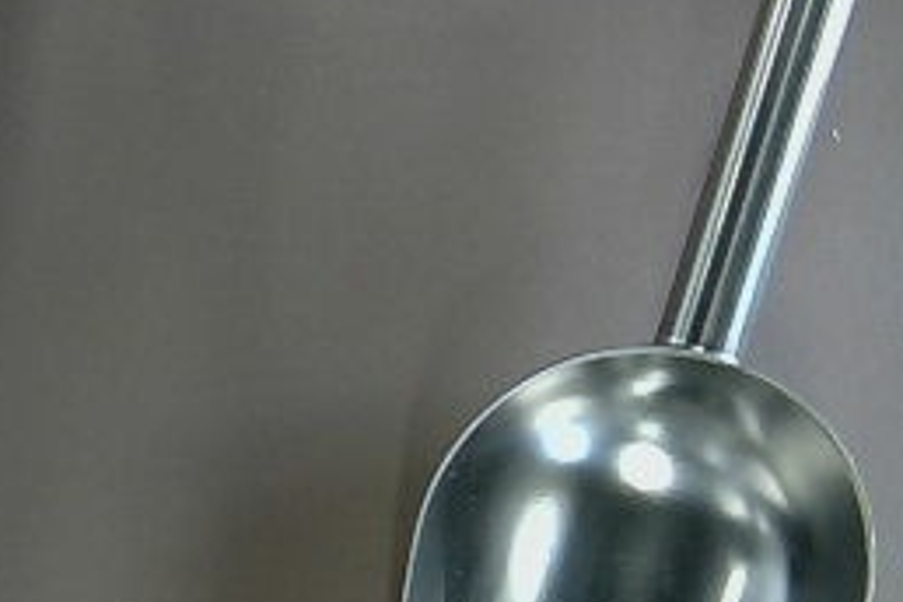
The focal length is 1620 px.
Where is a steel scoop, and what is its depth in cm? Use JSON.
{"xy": [642, 547], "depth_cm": 35.7}
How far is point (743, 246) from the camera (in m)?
0.336
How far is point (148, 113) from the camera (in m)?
0.381
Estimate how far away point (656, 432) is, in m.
0.349
